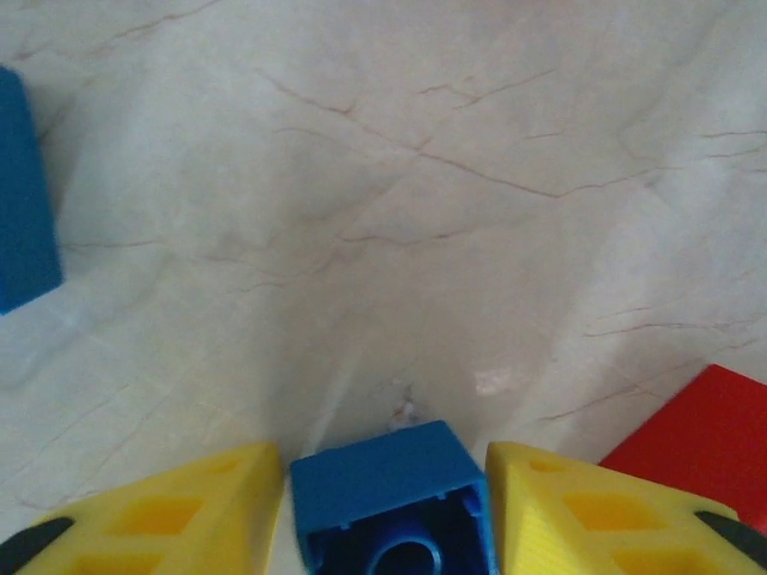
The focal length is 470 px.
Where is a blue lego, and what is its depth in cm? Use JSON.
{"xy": [384, 473], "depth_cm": 8.1}
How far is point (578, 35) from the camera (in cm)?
8.8
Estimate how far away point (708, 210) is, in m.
0.103
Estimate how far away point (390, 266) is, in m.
0.090
